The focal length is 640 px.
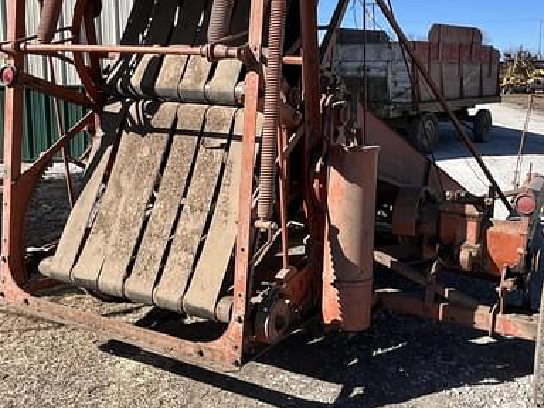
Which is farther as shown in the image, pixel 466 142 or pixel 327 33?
pixel 466 142

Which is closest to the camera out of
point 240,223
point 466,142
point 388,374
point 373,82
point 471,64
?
point 240,223

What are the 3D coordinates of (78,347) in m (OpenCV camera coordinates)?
(-1.24, 0.92, 4.30)

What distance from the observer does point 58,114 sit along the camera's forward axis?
4662mm

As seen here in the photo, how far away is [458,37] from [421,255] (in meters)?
11.3

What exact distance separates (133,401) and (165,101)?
189cm

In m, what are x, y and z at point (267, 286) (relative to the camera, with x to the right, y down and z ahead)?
(-0.02, 0.47, 3.74)

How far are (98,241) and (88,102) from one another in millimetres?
1107

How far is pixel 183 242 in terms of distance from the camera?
380cm

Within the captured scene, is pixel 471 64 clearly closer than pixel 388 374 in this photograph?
No

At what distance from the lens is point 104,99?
4.66m

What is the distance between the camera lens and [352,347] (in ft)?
14.1

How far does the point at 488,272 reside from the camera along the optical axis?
4.22 metres

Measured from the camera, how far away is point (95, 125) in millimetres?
4758

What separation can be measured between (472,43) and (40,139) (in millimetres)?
10168

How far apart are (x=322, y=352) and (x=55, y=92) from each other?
2444 millimetres

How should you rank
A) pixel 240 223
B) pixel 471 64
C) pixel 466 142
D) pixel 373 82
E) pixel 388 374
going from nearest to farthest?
pixel 240 223
pixel 388 374
pixel 466 142
pixel 373 82
pixel 471 64

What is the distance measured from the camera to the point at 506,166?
39.8ft

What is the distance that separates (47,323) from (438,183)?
3119 millimetres

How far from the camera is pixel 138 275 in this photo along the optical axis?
3855mm

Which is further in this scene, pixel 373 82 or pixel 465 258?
pixel 373 82

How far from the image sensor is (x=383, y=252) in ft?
14.2

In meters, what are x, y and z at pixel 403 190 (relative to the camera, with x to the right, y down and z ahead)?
(0.91, -0.09, 4.36)
